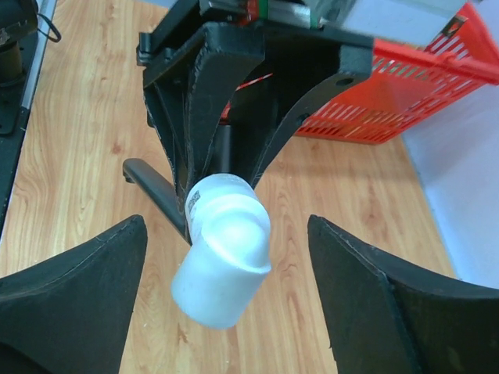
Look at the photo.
the white plastic elbow fitting at (223, 271) from gripper fingertips ... 0.027 m
